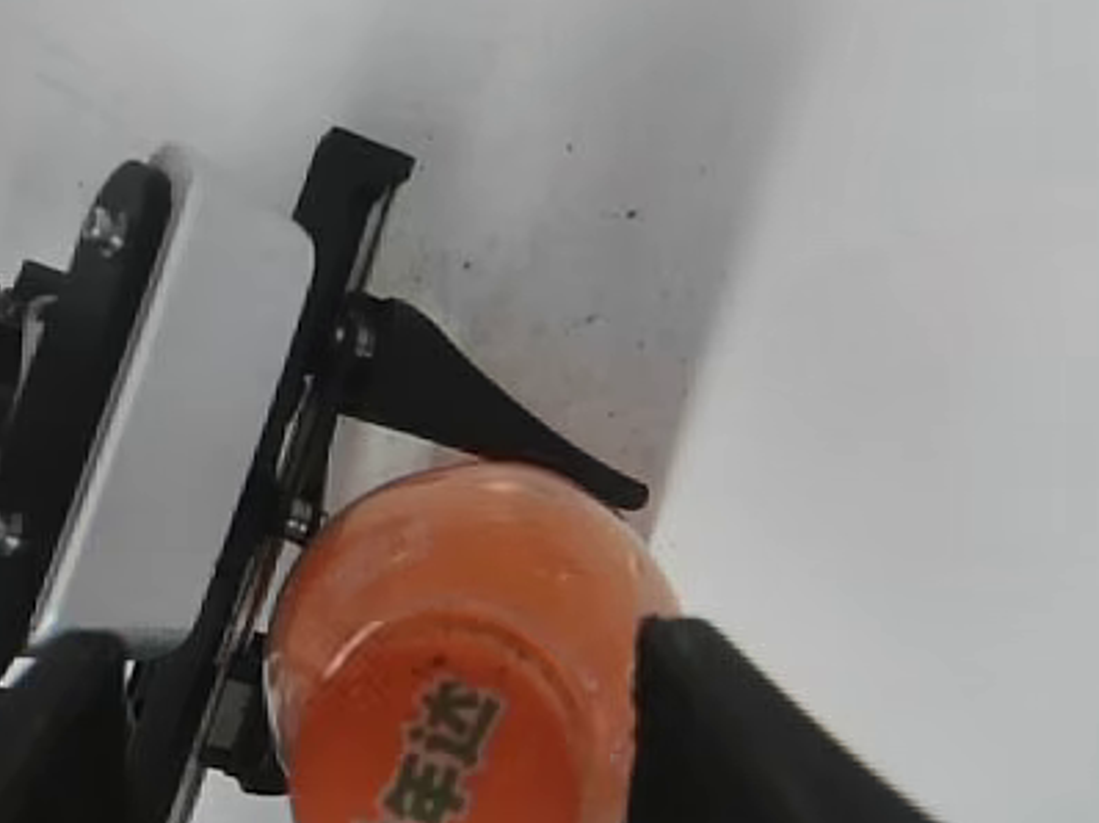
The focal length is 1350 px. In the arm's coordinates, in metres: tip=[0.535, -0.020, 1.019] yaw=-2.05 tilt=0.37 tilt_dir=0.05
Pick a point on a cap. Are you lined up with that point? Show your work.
Cap: at (459, 791)
Going straight down, the gripper lands at: (436, 627)
Gap right in the image ≈ 0.004 m
Gap up in the image ≈ -0.018 m
Image right, in the arm's axes = (cos(yaw), sin(yaw)) = (cos(-2.05), sin(-2.05)) = (-0.461, -0.887)
Image up, in the arm's axes = (-sin(yaw), cos(yaw)) = (0.887, -0.461)
Move = gap right × image right + gap up × image up = 0.004 × (-0.461, -0.887) + (-0.018) × (0.887, -0.461) = (-0.018, 0.005) m
Target = tip + move = (0.535, -0.020) + (-0.018, 0.005) = (0.517, -0.015) m
Distance to move = √((-0.018)² + 0.005²) = 0.019 m
Lined up (within 0.02 m)? 0.019 < 0.02, so yes
